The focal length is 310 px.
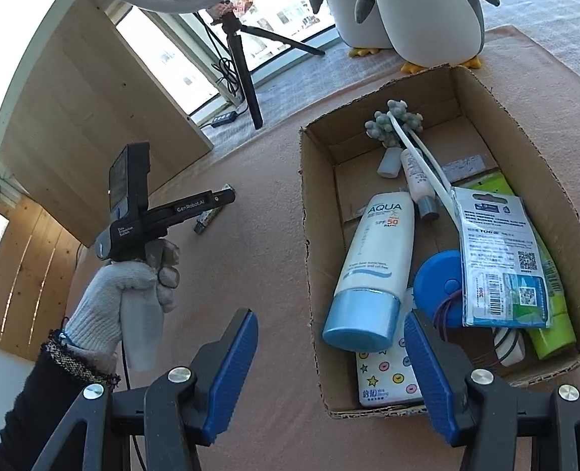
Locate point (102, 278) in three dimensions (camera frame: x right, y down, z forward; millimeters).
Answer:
(-193, 43, 275)

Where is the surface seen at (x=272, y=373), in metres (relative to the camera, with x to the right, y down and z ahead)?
(-0.018, 0.124, 0.261)

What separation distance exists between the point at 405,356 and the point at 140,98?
0.554 metres

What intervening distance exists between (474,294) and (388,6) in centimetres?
31.6

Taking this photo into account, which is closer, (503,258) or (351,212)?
(503,258)

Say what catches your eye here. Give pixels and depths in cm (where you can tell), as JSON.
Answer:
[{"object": "packaged card", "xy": [498, 259], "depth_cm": 15.5}, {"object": "cardboard box", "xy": [550, 188], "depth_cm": 14.1}, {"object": "tripod", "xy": [241, 69], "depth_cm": 43.8}, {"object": "sunscreen tube", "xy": [373, 267], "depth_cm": 18.7}, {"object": "lighter", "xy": [208, 218]}, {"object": "blue round case", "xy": [438, 282], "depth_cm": 17.1}]

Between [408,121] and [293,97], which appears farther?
[293,97]

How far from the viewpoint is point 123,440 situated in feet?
0.213

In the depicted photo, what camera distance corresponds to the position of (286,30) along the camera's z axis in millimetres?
509

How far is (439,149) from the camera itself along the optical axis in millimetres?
261

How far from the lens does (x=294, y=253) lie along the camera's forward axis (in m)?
0.313

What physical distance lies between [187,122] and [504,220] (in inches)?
19.96

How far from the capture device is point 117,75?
1.427 ft

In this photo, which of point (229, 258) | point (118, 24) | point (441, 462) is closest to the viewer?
point (441, 462)

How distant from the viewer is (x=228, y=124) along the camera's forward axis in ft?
1.852

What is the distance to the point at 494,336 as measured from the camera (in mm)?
150

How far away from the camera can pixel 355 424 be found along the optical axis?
0.654 feet

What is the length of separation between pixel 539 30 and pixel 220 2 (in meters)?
0.458
